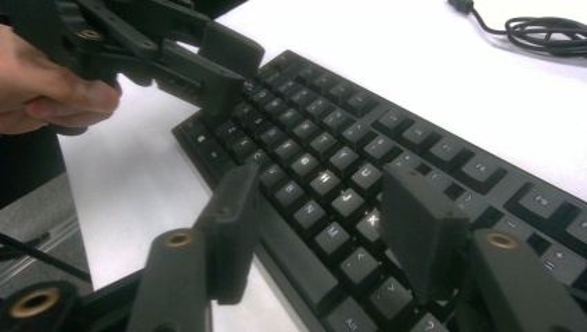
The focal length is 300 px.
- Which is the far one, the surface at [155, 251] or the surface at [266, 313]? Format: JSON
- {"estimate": "surface at [266, 313]"}
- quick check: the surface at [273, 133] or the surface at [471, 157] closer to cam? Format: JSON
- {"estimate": "surface at [471, 157]"}
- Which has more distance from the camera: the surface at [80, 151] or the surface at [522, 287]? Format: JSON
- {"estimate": "surface at [80, 151]"}
